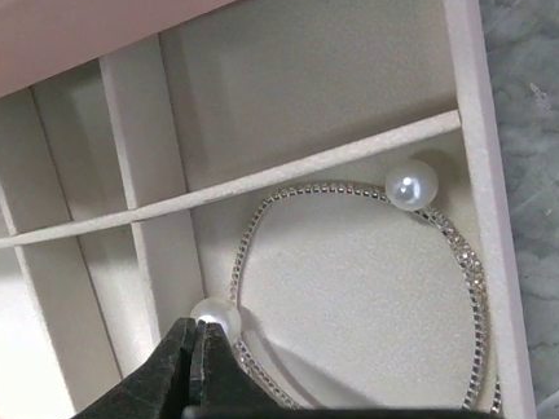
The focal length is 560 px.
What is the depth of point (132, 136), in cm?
14.6
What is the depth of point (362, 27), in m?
0.132
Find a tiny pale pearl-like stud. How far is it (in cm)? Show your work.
Pixel: (410, 179)
Edges: (386, 184), (438, 184)
Size in pixels = 438 - 386 = 52 px
Real size ≈ 1.1 cm
Depth = focal length * real size / size in pixels = 560 * 1.1 / 52 = 11.8 cm
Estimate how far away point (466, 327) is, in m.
0.134
